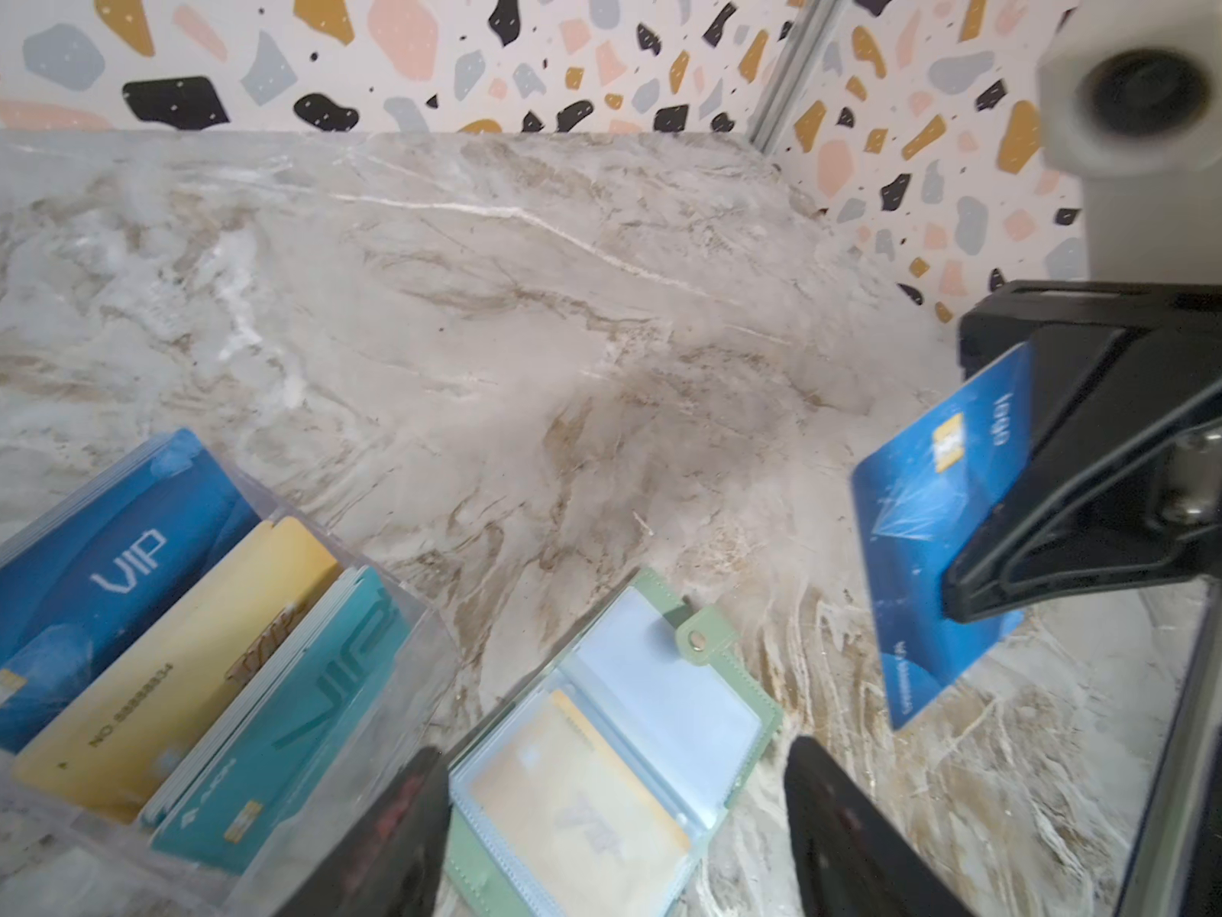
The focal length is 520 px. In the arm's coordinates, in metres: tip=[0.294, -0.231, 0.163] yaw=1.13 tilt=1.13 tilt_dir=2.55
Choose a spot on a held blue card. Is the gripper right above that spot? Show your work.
Held blue card: at (916, 516)
Going straight down, the gripper lands at: (498, 845)
Gap right in the image ~ 0.063 m
Gap up in the image ~ 0.047 m
Image right, in the arm's axes = (cos(yaw), sin(yaw)) = (cos(1.13), sin(1.13)) = (0.427, 0.904)
Image up, in the arm's axes = (-sin(yaw), cos(yaw)) = (-0.904, 0.427)
Move = gap right * image right + gap up * image up = 0.063 * (0.427, 0.904) + 0.047 * (-0.904, 0.427) = (-0.016, 0.077) m
New position = tip + move = (0.294, -0.231) + (-0.016, 0.077) = (0.278, -0.154) m
Distance to move = sqrt((-0.016)**2 + 0.077**2) = 0.079 m
Lined up (within 0.02 m)? 0.079 >= 0.02, so no
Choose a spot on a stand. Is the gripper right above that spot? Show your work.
Stand: at (416, 635)
Going straight down, the gripper lands at: (498, 845)
Gap right in the image ~ -0.046 m
Gap up in the image ~ 0.074 m
Image right, in the arm's axes = (cos(yaw), sin(yaw)) = (cos(1.13), sin(1.13)) = (0.427, 0.904)
Image up, in the arm's axes = (-sin(yaw), cos(yaw)) = (-0.904, 0.427)
Move = gap right * image right + gap up * image up = -0.046 * (0.427, 0.904) + 0.074 * (-0.904, 0.427) = (-0.087, -0.010) m
New position = tip + move = (0.294, -0.231) + (-0.087, -0.010) = (0.207, -0.241) m
Distance to move = sqrt((-0.087)**2 + (-0.010)**2) = 0.088 m
Lined up (within 0.02 m)? 0.088 >= 0.02, so no
